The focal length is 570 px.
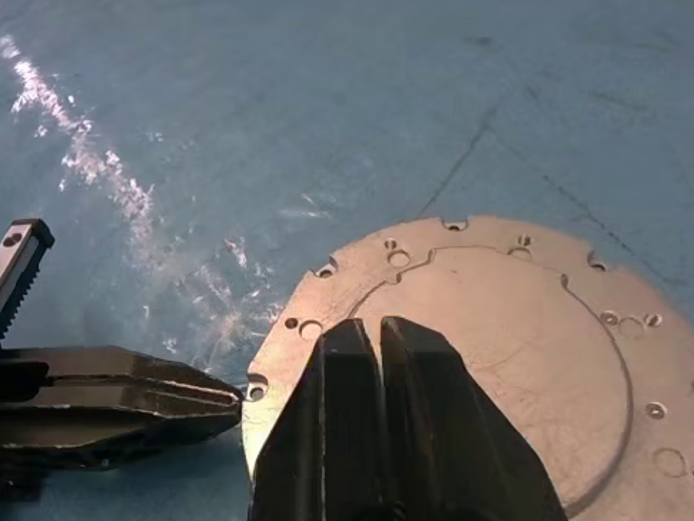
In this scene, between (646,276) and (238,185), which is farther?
(238,185)

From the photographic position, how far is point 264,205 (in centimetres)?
24.2

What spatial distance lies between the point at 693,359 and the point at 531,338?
0.03m

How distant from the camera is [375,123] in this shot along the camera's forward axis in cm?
25.8

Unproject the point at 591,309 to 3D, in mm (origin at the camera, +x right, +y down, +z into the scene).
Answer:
(49, 10, 117)

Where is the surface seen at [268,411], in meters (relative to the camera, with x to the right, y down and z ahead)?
(-0.015, 0.029, 0.107)

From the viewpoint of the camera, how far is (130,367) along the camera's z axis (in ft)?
0.47

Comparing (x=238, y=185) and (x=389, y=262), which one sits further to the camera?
(x=238, y=185)

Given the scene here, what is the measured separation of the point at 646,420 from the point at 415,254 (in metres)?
0.05

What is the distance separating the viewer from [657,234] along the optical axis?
189 millimetres

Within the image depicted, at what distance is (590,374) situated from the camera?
0.347 ft

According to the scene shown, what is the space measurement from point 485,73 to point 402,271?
16.7 cm

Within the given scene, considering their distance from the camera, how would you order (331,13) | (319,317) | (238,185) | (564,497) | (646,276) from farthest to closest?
1. (331,13)
2. (238,185)
3. (646,276)
4. (319,317)
5. (564,497)

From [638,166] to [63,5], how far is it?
1.349 ft

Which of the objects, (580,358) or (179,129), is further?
(179,129)

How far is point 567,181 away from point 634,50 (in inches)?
3.11

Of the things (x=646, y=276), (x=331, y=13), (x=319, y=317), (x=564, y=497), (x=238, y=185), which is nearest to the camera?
(x=564, y=497)

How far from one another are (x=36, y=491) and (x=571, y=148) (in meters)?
0.22

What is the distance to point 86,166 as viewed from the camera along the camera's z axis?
0.917 feet

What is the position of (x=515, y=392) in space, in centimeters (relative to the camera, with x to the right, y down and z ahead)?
(3.0, 2.4, 10.4)

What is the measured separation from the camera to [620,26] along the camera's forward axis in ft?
0.84

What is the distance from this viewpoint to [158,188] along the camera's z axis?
25.8 cm

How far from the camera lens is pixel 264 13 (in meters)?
0.35
